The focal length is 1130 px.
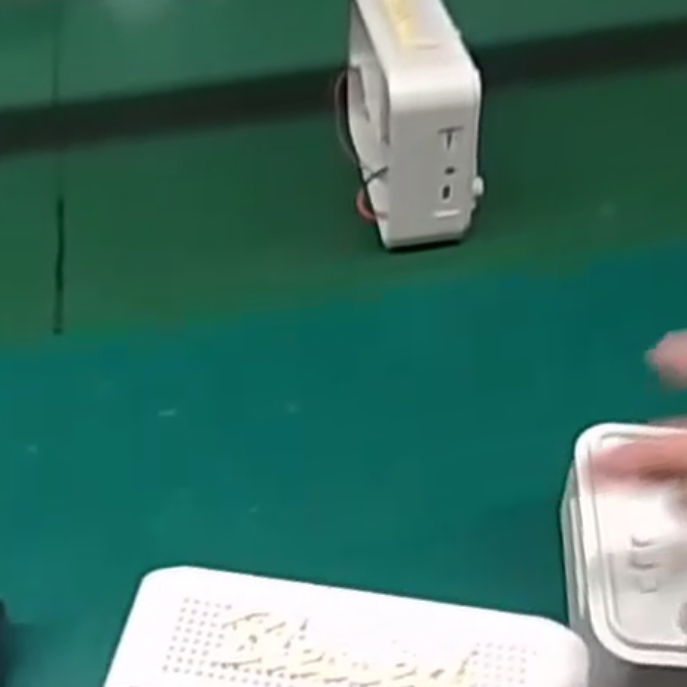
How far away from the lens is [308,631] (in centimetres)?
29.6

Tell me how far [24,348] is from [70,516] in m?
0.117

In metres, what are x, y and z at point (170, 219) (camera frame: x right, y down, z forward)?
(-0.093, -0.066, 0.598)

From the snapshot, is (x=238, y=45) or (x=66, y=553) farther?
(x=238, y=45)

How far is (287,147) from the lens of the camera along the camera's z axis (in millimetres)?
634

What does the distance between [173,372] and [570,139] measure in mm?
299

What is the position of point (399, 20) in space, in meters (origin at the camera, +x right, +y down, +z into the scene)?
(0.027, -0.155, 0.542)

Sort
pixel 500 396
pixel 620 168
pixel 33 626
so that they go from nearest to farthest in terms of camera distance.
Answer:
pixel 33 626, pixel 500 396, pixel 620 168

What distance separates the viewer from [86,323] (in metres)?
0.539

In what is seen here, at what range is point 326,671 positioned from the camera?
287mm

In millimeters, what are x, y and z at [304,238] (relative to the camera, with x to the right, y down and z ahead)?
(-20, -54, 582)

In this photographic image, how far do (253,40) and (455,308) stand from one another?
0.389 m

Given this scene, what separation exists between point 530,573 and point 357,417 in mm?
103

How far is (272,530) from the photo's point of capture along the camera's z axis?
433 millimetres

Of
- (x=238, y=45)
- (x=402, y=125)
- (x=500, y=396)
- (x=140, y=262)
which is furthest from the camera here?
(x=238, y=45)

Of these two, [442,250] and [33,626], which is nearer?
[33,626]

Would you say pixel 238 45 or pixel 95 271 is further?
pixel 238 45

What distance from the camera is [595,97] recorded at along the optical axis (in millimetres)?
712

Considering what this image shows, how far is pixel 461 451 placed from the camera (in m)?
0.442

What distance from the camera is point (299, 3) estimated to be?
826 millimetres

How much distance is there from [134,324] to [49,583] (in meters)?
0.158

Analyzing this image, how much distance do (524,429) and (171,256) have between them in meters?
0.221

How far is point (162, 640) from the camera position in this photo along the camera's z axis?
29.6cm
